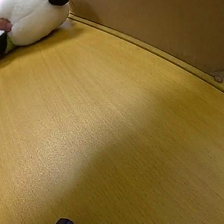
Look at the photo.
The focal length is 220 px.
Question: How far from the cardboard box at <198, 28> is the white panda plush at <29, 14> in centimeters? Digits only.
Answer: 26.6

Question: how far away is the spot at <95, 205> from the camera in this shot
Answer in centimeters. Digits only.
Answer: 11.8

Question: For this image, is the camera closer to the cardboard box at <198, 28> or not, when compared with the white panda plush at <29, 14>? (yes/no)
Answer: Yes.

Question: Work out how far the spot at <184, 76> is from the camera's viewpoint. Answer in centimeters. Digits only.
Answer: 19.7

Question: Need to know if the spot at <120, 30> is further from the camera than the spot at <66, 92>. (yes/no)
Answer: Yes.

